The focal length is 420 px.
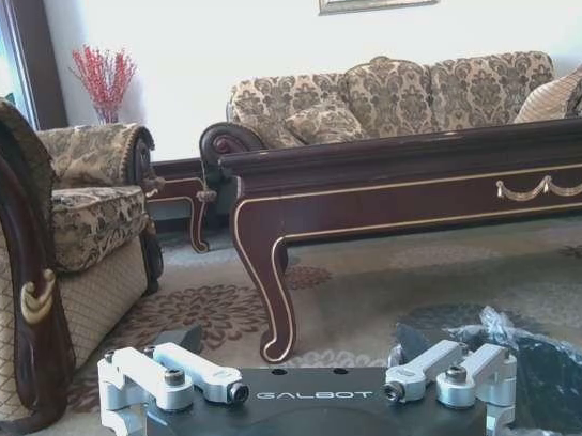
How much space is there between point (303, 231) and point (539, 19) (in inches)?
114.78

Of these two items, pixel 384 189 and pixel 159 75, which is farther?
pixel 159 75

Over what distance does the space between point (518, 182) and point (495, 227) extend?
127.3 cm

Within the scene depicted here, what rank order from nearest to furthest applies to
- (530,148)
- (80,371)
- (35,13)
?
(530,148)
(80,371)
(35,13)

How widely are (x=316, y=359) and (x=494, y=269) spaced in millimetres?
868

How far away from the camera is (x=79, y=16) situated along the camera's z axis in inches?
110.17

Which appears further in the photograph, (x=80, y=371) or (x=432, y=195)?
(x=80, y=371)

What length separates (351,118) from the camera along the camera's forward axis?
2567 millimetres

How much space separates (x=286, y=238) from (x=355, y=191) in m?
0.19

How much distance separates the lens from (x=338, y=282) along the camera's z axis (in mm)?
1575

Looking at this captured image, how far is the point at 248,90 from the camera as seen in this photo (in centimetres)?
264.3

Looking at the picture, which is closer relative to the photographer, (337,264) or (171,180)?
(337,264)

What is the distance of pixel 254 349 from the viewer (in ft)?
3.61

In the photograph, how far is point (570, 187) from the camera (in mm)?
990

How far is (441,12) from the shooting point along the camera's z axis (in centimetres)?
291.2

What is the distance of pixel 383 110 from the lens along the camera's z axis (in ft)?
8.78

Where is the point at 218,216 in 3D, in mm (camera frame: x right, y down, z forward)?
(-492, -9, 2861)

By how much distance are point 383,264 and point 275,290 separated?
847 millimetres

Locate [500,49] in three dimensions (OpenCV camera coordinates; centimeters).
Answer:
(143.3, -115.4, 296.4)

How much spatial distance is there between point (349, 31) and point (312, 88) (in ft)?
1.92

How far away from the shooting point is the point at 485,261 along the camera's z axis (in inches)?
64.92

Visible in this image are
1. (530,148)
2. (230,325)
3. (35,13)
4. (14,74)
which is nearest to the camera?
(530,148)

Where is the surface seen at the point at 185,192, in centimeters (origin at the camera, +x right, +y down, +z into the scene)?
(-54.5, -12.9, 217.2)
